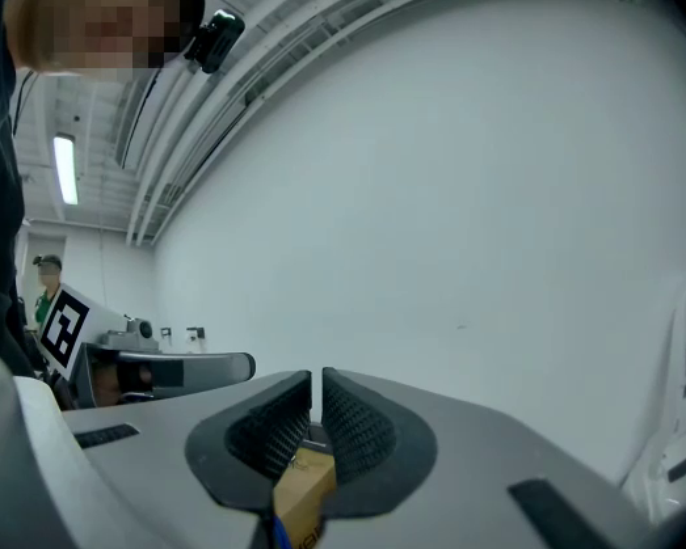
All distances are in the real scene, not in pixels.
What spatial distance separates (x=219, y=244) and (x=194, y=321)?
0.79 metres

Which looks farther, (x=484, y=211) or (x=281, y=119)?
(x=281, y=119)

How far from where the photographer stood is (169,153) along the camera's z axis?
3.912ft

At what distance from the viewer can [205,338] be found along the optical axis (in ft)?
4.35

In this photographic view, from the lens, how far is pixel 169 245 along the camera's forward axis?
1904mm

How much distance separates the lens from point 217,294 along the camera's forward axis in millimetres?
1235

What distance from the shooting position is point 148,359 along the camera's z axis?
0.09 m

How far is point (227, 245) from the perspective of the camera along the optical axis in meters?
1.19

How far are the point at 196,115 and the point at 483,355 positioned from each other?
6.499ft

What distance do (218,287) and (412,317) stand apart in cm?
125.4

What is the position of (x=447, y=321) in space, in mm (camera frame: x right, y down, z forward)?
(322, 143, 574)

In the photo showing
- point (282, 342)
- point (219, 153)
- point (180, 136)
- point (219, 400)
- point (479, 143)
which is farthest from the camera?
point (219, 153)

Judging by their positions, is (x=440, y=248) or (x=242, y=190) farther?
(x=242, y=190)

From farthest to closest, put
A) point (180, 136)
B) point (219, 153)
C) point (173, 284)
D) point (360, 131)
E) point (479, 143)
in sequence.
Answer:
point (173, 284) > point (219, 153) > point (180, 136) > point (360, 131) > point (479, 143)

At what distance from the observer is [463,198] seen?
562 mm

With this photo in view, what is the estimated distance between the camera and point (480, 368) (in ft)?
1.68

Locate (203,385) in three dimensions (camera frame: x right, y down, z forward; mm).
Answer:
(-94, 79, 106)

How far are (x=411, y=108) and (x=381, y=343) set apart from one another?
905mm

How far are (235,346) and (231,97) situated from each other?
1.71 metres

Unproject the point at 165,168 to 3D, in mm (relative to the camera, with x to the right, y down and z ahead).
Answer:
(-1552, -963, 1221)

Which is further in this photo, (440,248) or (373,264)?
(373,264)

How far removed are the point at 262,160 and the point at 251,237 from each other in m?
0.50

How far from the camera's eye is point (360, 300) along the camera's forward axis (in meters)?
0.72
